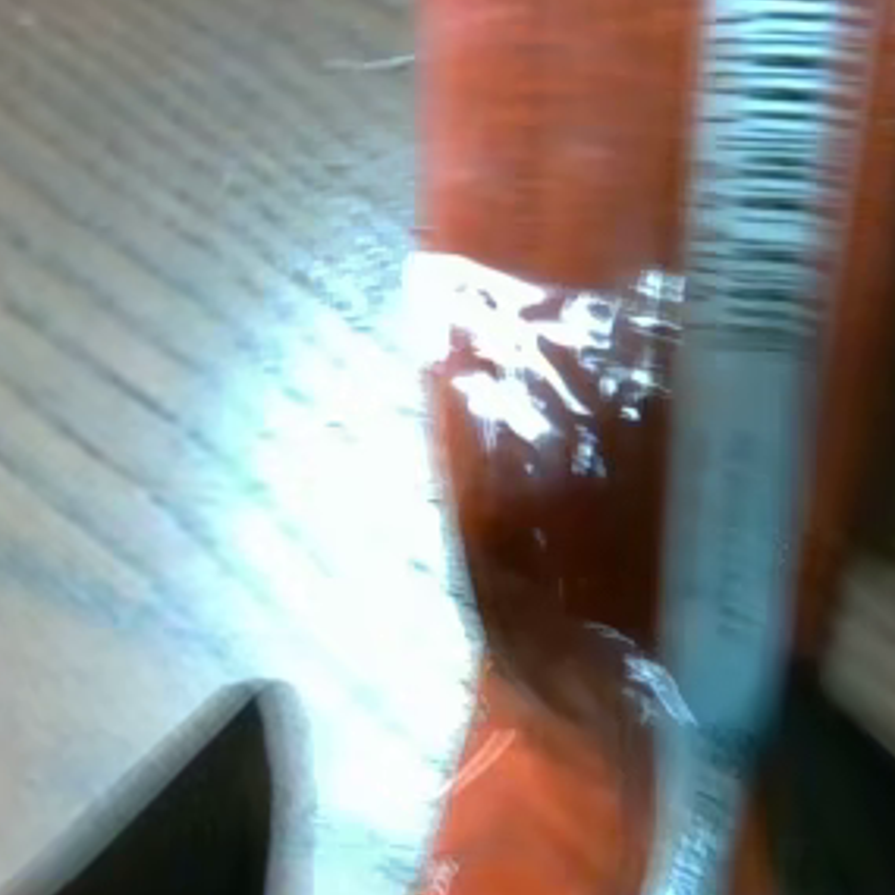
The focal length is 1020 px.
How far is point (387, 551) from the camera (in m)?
0.125
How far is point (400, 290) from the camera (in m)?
0.115
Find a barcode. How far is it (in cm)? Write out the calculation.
Location: (789, 1)
Opposite edges: (701, 121), (841, 137)
Size in pixels = √((841 − 701)² + (137 − 121)²) = 141 px
Actual size ≈ 1.1 cm
Distance from the camera = focal length × actual size / size in pixels = 1020 × 1.1 / 141 = 8.0 cm
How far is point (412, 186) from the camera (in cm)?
11.2
